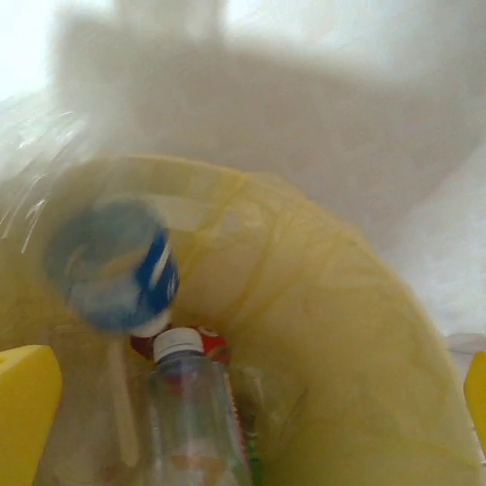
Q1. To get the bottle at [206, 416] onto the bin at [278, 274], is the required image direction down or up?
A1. up

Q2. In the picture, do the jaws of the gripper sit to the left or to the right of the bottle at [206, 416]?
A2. right

